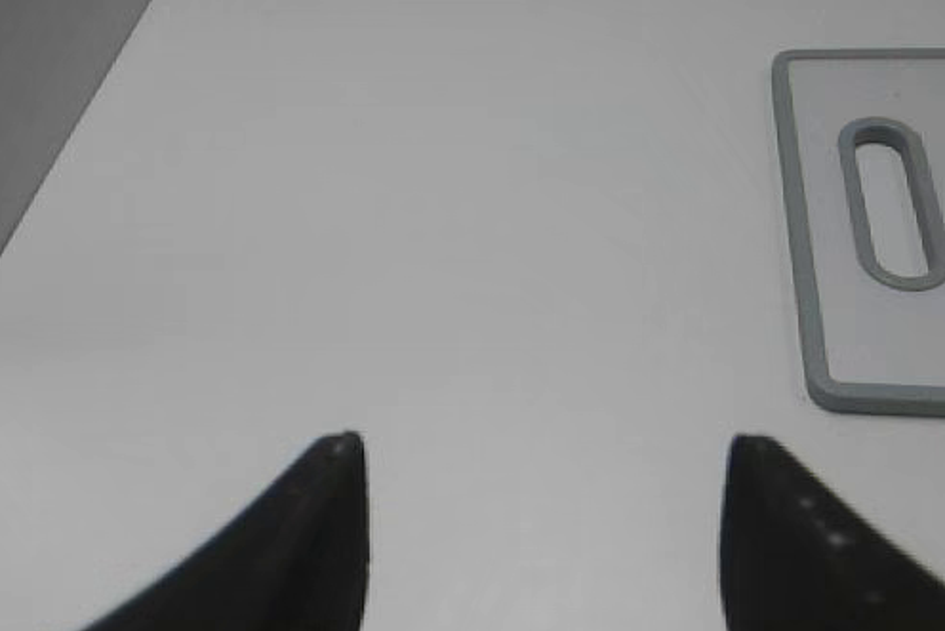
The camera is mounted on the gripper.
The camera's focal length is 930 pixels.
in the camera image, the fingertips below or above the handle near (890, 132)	below
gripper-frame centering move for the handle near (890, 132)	right: 7.1 inches; down: 1.4 inches
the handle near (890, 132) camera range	18.7 inches
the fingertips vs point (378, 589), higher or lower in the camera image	higher
